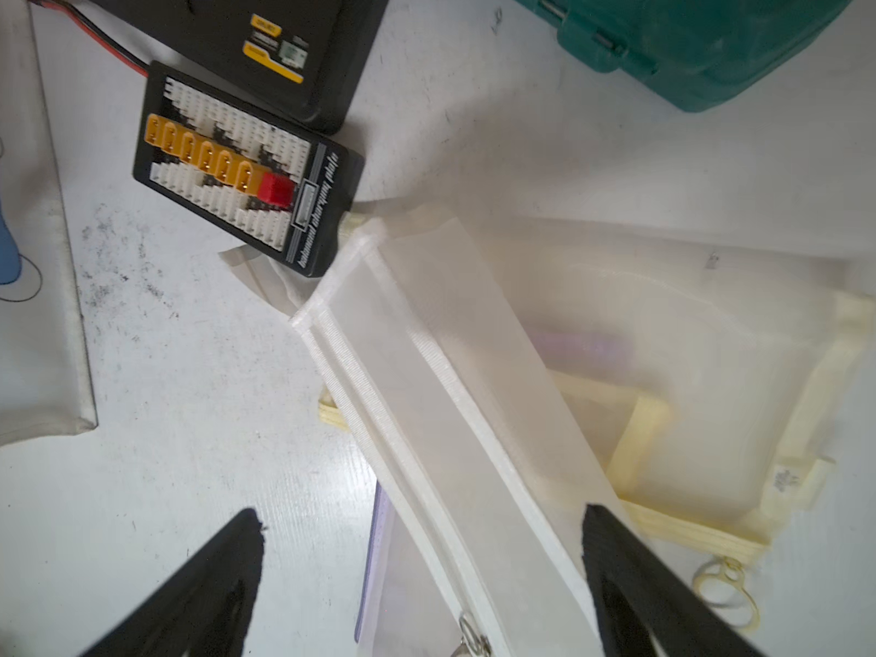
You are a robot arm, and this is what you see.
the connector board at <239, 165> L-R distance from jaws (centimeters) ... left 10
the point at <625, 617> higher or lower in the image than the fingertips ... lower
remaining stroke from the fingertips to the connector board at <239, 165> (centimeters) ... 15
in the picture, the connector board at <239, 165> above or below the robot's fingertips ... above
